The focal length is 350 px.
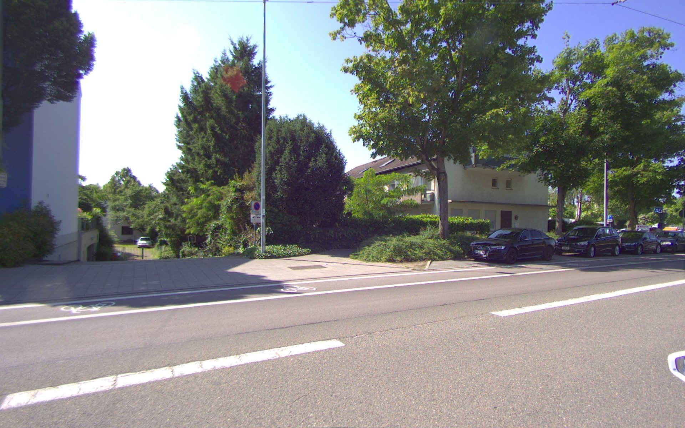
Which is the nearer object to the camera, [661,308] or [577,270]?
[661,308]

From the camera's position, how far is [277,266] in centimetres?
1144

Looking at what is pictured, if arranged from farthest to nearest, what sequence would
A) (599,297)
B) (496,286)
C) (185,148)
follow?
1. (185,148)
2. (496,286)
3. (599,297)

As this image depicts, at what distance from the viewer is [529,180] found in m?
32.2

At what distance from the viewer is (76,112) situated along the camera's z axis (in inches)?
864

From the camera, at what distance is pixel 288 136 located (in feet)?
55.0

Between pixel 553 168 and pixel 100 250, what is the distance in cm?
3840

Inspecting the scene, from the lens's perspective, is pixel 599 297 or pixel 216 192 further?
pixel 216 192

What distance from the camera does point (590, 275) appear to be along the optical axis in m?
10.1

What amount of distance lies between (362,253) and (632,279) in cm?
866

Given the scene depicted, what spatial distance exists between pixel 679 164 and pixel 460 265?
29.3 metres

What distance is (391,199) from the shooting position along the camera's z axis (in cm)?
1885

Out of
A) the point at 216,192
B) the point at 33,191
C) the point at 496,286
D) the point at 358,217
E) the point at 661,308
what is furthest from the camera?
the point at 216,192

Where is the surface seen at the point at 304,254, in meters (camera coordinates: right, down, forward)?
(-1.69, 1.52, 14.74)

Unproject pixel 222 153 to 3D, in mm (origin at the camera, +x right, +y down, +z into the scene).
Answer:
(-10251, -5085, 29390)

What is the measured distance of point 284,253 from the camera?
566 inches

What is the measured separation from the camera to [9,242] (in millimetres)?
10036

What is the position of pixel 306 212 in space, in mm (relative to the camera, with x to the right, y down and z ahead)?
(-1887, -209, 17068)

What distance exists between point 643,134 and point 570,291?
19.9 metres

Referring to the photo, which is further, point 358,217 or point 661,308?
point 358,217

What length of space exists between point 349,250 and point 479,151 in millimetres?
13568

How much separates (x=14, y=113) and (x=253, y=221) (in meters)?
9.87

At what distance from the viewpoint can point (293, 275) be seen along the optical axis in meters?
10.1
